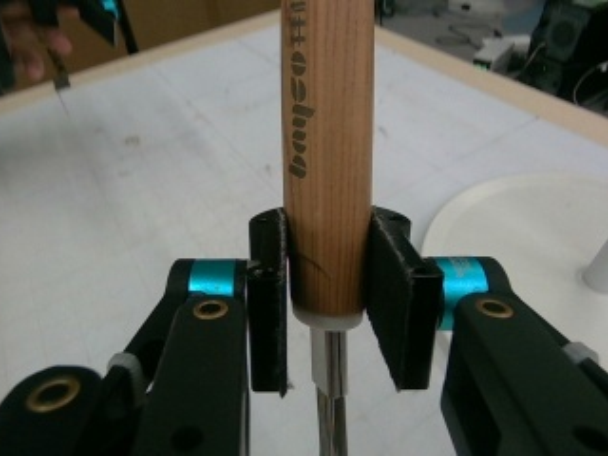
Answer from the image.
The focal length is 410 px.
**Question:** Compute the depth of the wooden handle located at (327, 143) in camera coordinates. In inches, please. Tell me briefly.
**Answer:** It's roughly 3.2 inches from the lens.

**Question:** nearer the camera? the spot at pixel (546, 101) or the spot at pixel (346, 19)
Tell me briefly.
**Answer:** Looks like the spot at pixel (346, 19).

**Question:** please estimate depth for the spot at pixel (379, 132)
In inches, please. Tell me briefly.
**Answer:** Around 15.7 inches.

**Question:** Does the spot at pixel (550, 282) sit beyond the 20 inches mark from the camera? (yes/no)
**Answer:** No.

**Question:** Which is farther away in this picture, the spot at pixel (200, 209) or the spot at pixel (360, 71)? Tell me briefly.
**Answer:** I'd go with the spot at pixel (200, 209).

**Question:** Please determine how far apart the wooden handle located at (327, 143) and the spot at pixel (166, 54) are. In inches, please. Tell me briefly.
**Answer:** My estimate is 24.1 inches.

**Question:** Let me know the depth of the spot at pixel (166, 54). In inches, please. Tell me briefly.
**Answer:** I'd say 23.7 inches.

